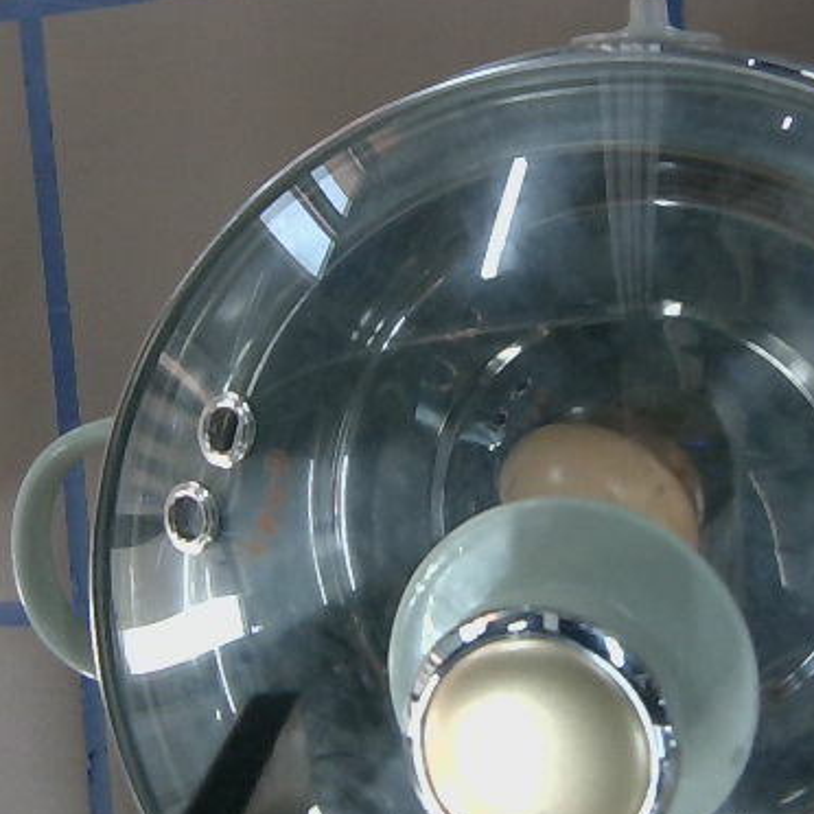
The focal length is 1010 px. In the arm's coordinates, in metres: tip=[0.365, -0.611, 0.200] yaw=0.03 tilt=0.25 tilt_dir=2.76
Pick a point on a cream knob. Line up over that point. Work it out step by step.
Cream knob: pixel (537, 751)
Where the gripper would land: (604, 710)
Gap right in the picture ≈ -0.009 m
Gap up in the picture ≈ -0.005 m
Picture right, in the arm's axes = (cos(yaw), sin(yaw)) = (cos(0.03), sin(0.03)) = (1.000, 0.030)
Picture up, in the arm's axes = (-sin(yaw), cos(yaw)) = (-0.030, 1.000)
Move = gap right · picture right + gap up · picture up = -0.009 · (1.000, 0.030) + (-0.005) · (-0.030, 1.000) = (-0.009, -0.005) m
Goal = tip + move = (0.365, -0.611) + (-0.009, -0.005) = (0.356, -0.616) m
Length of the move = √((-0.009)² + (-0.005)²) = 0.010 m
Already lined up (within 0.02 m)? 0.010 < 0.02, so yes
